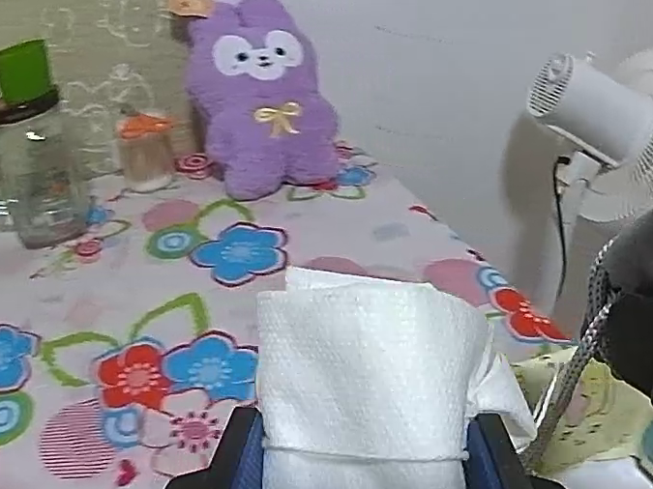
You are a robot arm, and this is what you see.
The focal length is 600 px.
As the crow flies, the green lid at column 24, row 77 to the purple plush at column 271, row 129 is 236 mm.
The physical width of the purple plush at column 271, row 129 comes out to 120 mm.
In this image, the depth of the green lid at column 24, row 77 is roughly 430 mm.
